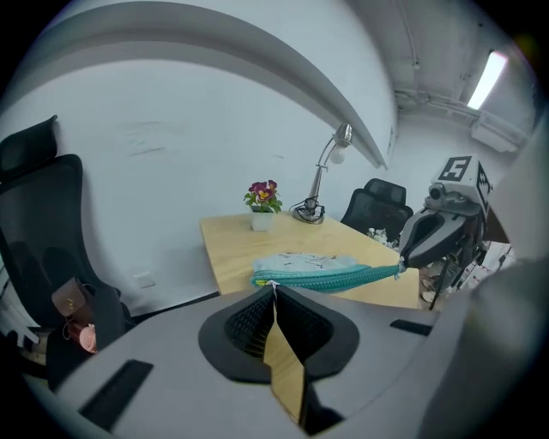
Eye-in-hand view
(1) I want the one farther from the camera, point x=199, y=272 or point x=352, y=180.
1) point x=352, y=180 2) point x=199, y=272
Solution: 1
(2) What distance separates point x=199, y=272 from point x=184, y=117?
1) 563 mm 2) 790 mm
Solution: 2
(3) Is point x=326, y=207 less than 990 mm from the camera?
1) No 2) Yes
Solution: 1
(4) Depth of point x=368, y=149 from the viewer?
1) 1410 mm 2) 782 mm
Solution: 1
(5) For this image, is point x=181, y=195 less than 710 mm away from the camera?
1) Yes 2) No
Solution: 1
(6) How far away does point x=158, y=255 sit from the point where this was shot?
1) 499 mm 2) 1069 mm
Solution: 1
(7) Say the depth of point x=184, y=117.
1) 356 mm 2) 664 mm
Solution: 1
